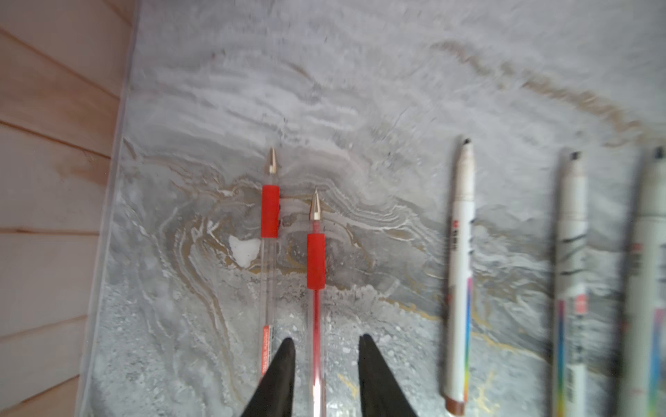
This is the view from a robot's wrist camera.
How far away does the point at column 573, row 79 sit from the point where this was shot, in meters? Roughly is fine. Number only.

0.13

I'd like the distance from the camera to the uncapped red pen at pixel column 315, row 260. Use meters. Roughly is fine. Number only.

0.13

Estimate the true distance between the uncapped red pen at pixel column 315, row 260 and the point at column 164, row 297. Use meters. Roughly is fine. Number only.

0.11

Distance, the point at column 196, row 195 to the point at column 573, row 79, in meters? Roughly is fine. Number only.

0.23

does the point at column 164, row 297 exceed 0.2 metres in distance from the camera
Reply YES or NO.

NO

